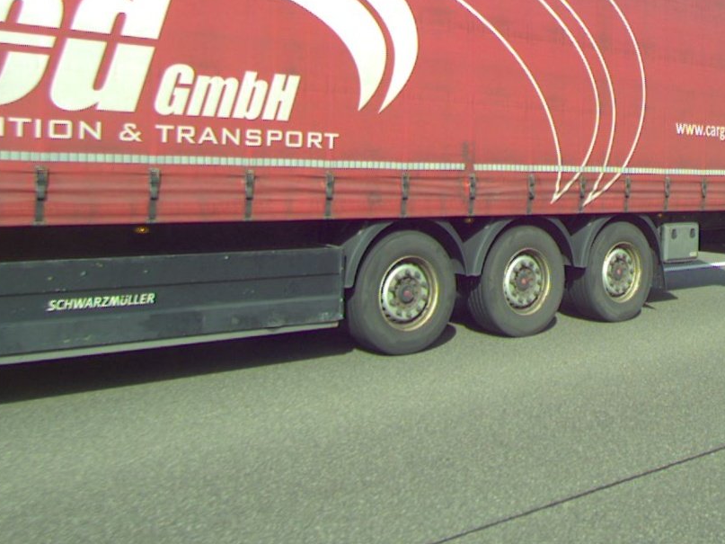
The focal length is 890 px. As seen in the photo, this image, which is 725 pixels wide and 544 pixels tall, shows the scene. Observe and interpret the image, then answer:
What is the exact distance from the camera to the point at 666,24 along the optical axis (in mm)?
8613

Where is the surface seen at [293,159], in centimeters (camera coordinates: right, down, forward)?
(-48, -78, 651)

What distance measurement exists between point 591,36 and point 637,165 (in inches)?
54.2

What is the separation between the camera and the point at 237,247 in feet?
22.2

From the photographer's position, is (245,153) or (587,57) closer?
(245,153)

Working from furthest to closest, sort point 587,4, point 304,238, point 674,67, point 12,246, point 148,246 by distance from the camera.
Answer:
1. point 674,67
2. point 587,4
3. point 304,238
4. point 148,246
5. point 12,246

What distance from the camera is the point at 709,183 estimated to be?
9215 millimetres

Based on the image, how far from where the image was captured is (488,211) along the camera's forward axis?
769cm

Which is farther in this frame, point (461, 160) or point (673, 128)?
point (673, 128)

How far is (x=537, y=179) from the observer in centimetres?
783

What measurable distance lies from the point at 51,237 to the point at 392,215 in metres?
2.60

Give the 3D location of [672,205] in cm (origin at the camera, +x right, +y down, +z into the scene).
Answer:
(322, -64, 892)

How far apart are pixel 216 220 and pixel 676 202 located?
4979mm

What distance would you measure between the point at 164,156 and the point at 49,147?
2.26 feet

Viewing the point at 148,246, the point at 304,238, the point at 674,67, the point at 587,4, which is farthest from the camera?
the point at 674,67

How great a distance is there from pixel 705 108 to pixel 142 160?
5.95m

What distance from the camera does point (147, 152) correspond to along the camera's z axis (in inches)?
234

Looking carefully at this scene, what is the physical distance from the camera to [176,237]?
6490 millimetres

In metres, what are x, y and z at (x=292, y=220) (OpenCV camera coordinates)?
(-0.53, -0.39, 7.10)

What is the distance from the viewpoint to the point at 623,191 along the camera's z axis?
334 inches

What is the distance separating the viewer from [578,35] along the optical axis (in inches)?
314

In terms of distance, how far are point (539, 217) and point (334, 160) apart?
281cm

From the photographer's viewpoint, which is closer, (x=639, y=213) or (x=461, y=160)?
(x=461, y=160)
